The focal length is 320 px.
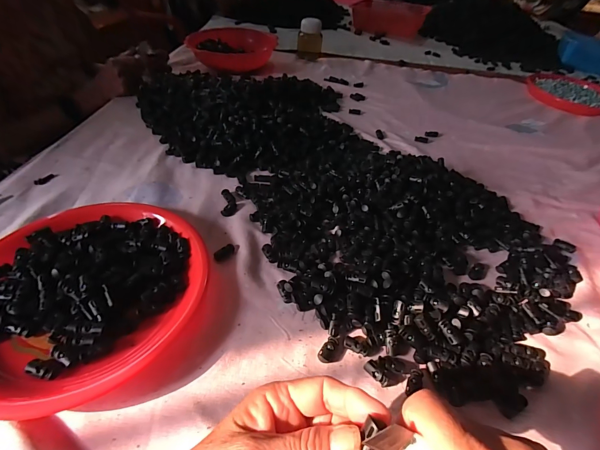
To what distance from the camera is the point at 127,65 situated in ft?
2.27

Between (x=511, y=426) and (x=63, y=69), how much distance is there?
3.498ft

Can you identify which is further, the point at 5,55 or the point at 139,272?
the point at 5,55

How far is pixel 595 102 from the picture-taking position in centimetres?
84.9

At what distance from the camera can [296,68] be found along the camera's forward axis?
90.9cm

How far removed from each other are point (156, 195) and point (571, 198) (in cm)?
69.6

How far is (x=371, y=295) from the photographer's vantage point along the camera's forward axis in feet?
1.19

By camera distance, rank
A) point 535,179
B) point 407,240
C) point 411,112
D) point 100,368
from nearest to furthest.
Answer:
point 100,368, point 407,240, point 535,179, point 411,112

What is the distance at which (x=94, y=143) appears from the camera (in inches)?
22.52

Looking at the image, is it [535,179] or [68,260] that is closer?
[68,260]

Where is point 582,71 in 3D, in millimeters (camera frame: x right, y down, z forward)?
(939, -512, 1064)

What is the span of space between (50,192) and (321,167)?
0.42 meters

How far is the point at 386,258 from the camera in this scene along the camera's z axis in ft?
1.36

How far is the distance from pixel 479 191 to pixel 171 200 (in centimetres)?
48.3

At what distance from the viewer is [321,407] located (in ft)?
0.67

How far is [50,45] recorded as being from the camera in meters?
0.74

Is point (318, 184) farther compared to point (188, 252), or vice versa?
point (318, 184)

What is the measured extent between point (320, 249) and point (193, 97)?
0.40 m

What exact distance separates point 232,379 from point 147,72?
0.72 metres

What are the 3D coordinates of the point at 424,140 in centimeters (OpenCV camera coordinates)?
(26.1, -17.7, 67.3)

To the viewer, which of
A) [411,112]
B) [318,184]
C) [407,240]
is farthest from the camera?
[411,112]

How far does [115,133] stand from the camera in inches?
23.69

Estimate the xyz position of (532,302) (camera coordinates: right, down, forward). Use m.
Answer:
(0.285, 0.095, 0.392)
